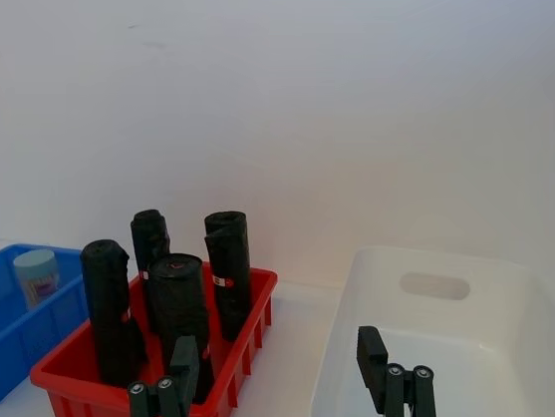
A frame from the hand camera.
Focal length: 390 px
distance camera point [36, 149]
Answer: around 66.4 centimetres
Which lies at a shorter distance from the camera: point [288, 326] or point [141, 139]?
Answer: point [288, 326]
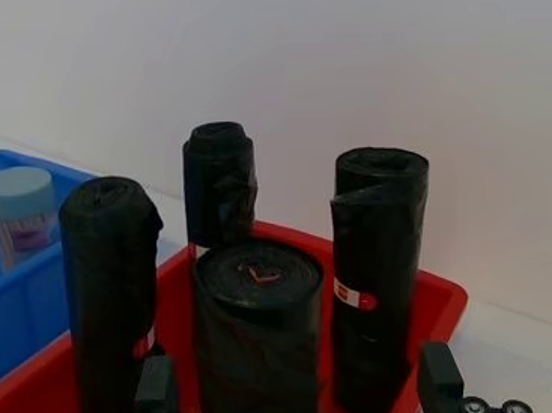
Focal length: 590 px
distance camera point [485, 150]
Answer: around 41.9 centimetres
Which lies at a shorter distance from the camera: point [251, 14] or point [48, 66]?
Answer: point [251, 14]
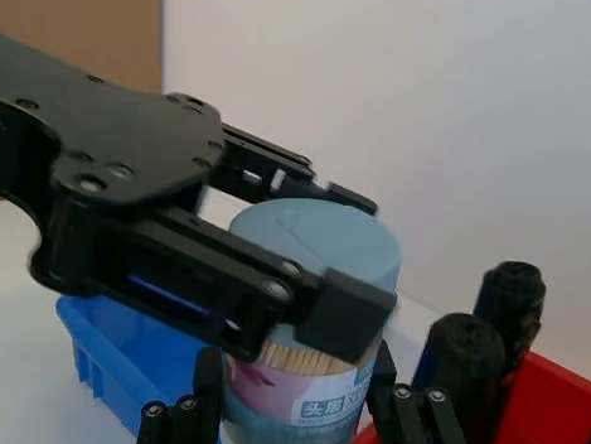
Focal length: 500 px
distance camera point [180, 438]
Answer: around 13.3 centimetres
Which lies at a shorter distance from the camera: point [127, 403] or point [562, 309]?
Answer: point [127, 403]
